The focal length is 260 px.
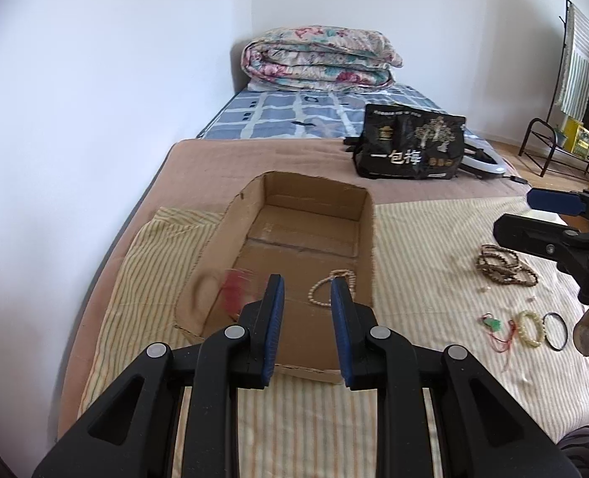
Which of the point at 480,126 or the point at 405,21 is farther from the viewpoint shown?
the point at 480,126

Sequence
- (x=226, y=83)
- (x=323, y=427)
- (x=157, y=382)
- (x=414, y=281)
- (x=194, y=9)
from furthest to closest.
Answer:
(x=226, y=83) → (x=194, y=9) → (x=414, y=281) → (x=323, y=427) → (x=157, y=382)

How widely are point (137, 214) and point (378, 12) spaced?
1.653 metres

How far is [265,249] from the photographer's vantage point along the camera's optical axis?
0.343m

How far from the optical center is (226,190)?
45.1 cm

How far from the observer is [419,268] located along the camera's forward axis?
1.058 ft

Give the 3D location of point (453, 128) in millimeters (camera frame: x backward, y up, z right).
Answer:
(-417, 219, 324)

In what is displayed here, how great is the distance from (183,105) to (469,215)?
0.721 m

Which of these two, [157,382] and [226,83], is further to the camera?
[226,83]

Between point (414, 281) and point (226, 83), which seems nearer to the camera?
point (414, 281)

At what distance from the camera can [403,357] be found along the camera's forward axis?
64 mm

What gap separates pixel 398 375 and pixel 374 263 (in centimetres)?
20.4

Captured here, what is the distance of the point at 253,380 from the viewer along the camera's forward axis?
6.6cm

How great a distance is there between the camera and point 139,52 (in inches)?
12.95

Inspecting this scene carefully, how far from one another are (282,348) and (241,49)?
4.374 feet

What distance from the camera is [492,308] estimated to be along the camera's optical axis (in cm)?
26.5

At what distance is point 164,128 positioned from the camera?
50.2cm

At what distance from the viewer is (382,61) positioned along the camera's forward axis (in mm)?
908

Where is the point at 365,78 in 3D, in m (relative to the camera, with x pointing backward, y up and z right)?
(-0.990, 0.737, 0.324)

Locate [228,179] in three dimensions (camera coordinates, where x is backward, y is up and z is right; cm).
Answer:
(-47.6, 11.4, -12.7)

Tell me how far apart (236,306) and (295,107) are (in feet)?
2.564

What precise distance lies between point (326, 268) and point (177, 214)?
252mm

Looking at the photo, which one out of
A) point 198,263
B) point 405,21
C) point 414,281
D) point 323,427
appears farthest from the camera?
point 405,21
